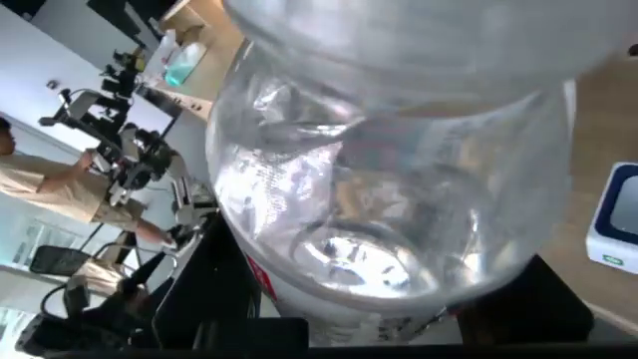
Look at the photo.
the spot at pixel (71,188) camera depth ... 2.48 m.
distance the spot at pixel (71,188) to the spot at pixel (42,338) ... 2.48 m.
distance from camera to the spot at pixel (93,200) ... 2.59 m.
